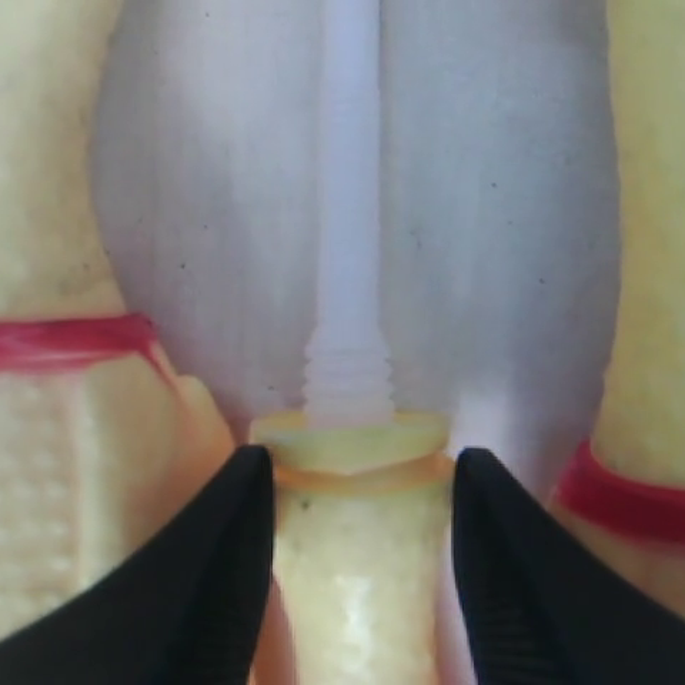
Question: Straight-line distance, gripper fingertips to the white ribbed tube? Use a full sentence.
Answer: The distance separating the white ribbed tube from the fingertips is 0.032m.

